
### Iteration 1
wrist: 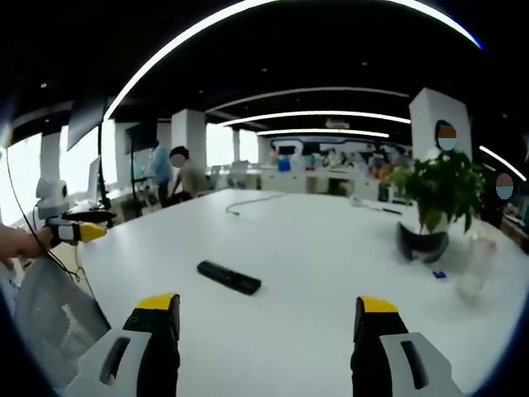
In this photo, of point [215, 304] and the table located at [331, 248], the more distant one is the table located at [331, 248].
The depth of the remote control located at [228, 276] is 326 millimeters.

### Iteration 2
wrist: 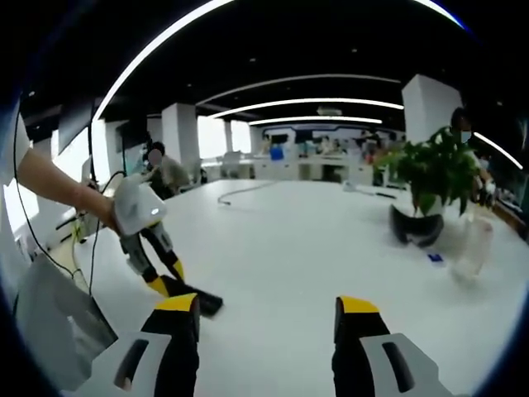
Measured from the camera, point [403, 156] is 393 millimeters away.

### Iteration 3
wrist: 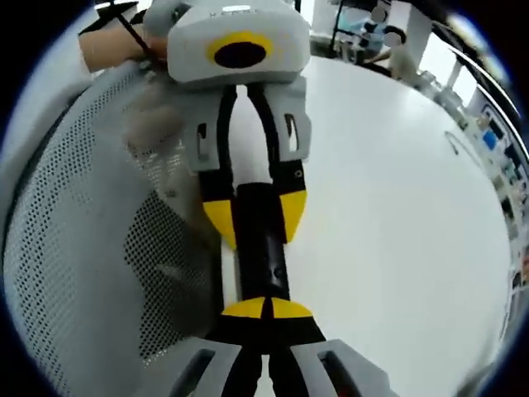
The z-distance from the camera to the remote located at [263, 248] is 137 millimeters.
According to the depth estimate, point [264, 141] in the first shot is 4836 millimeters from the camera.
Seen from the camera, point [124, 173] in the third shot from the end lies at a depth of 2608 millimeters.
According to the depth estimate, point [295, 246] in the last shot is 156 millimeters from the camera.
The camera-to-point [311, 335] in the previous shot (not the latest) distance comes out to 188 millimeters.
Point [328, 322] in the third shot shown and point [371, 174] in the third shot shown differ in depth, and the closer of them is point [328, 322] in the third shot shown.
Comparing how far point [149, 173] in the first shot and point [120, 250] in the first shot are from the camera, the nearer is point [120, 250] in the first shot.
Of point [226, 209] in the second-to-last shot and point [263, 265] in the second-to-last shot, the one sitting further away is point [226, 209] in the second-to-last shot.
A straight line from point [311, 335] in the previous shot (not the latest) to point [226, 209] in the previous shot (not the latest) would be 567 millimeters long.
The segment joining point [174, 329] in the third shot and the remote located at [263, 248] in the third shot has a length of 124 millimeters.
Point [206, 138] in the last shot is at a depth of 106 millimeters.
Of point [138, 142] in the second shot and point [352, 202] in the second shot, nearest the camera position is point [352, 202] in the second shot.
